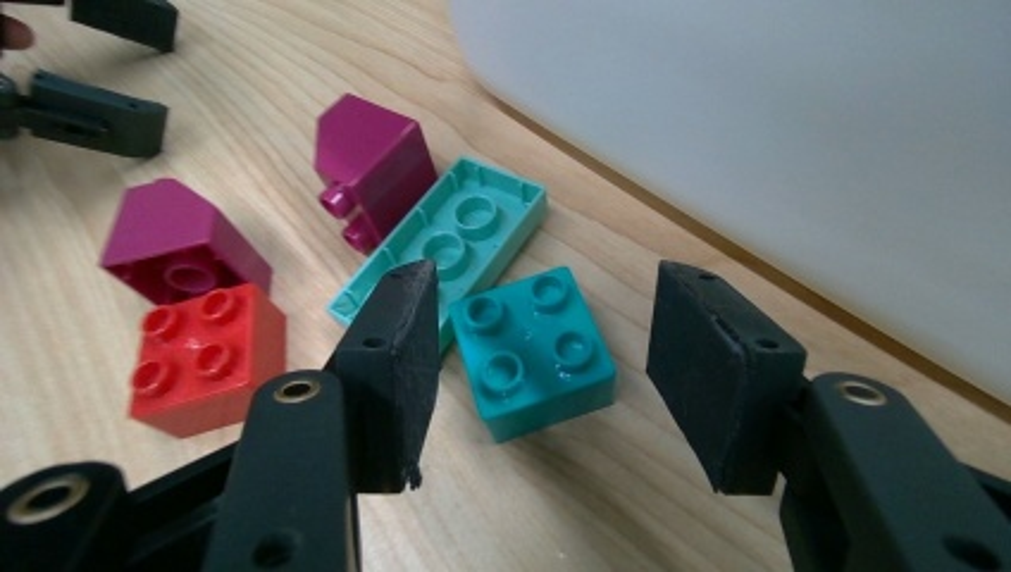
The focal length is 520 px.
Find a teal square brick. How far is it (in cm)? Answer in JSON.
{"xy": [532, 346], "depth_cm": 11.9}
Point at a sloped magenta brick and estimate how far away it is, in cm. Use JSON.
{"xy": [172, 239], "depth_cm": 13.7}
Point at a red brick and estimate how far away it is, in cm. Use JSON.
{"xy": [208, 351], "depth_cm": 12.8}
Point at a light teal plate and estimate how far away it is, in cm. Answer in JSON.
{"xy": [461, 234], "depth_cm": 15.2}
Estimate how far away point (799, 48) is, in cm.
8.6
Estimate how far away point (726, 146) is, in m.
0.114
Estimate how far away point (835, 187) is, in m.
0.099
